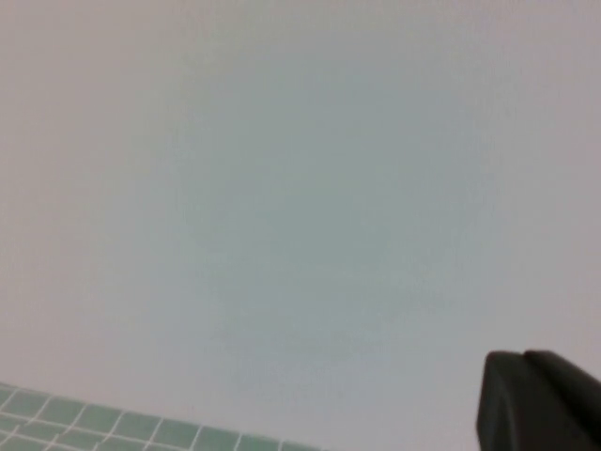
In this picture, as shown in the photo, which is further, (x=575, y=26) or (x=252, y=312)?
(x=252, y=312)

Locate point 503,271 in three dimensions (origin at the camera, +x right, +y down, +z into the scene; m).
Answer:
(0.166, 0.031, 0.449)

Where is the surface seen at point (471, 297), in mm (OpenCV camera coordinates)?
(145, 53, 462)

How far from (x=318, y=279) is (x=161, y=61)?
8.54 inches

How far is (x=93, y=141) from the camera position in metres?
0.48

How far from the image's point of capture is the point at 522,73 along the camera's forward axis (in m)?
0.40

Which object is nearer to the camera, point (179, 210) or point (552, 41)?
point (552, 41)

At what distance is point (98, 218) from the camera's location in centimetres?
50.5

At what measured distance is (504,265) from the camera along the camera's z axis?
44.7 centimetres

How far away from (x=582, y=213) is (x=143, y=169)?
346 millimetres

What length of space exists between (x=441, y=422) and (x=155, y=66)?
0.39 meters

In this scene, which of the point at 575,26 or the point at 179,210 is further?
the point at 179,210

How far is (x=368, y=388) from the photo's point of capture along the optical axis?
51.4cm

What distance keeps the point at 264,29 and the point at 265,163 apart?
100 mm

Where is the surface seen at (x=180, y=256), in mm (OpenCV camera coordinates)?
(-100, 21, 503)

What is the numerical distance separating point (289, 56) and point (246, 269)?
0.18 m

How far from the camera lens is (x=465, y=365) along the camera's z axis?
0.49 metres

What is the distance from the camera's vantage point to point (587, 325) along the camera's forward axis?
45.3 cm

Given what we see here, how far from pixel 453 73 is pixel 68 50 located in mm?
298

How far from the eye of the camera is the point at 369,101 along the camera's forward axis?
42.0 cm

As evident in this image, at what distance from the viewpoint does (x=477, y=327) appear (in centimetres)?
47.1
